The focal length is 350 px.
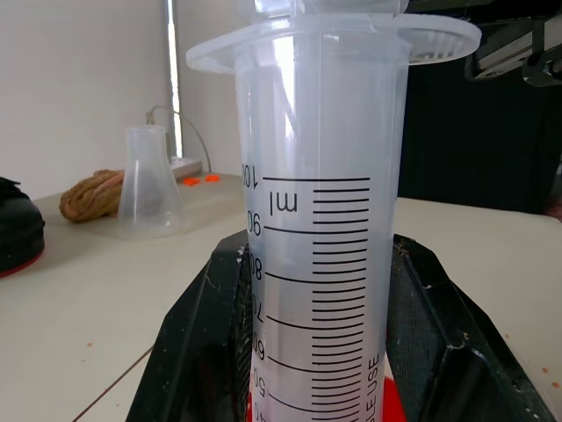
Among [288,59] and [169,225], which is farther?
[169,225]

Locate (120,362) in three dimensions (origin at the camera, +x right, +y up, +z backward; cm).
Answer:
(-10.2, -9.8, -22.3)

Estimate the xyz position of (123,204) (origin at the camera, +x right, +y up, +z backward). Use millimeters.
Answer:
(-195, 9, -436)

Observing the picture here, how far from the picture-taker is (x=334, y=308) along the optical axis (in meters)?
0.07

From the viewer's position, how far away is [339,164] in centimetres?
6.8

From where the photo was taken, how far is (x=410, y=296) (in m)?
0.07

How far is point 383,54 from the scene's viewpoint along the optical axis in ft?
0.22

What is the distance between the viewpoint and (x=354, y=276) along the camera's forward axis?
7.3 centimetres

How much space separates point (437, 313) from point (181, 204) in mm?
414

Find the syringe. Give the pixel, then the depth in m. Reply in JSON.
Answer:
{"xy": [315, 220], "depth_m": 0.070}

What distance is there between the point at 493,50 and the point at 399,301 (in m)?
0.09

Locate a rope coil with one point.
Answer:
(92, 195)

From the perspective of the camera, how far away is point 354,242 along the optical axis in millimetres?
71

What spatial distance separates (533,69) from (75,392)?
25.6 cm

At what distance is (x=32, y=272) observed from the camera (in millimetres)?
324

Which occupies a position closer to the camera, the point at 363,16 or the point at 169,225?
the point at 363,16

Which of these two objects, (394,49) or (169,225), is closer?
(394,49)

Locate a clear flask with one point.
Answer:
(148, 185)

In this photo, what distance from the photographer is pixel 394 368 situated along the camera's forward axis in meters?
0.08

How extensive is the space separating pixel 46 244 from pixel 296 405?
15.60 inches
